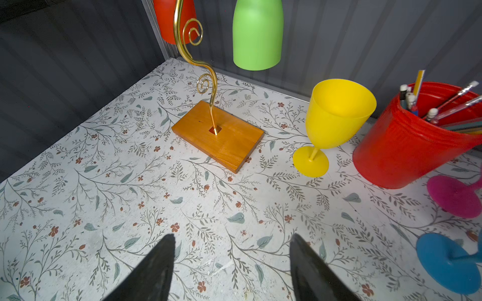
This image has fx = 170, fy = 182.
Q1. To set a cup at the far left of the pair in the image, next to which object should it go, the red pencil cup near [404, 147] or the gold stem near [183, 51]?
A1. The gold stem.

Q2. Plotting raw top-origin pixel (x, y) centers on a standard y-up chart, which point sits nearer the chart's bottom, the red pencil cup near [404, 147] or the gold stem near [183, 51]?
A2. The gold stem.

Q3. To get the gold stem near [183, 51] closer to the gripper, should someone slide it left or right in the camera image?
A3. Right.

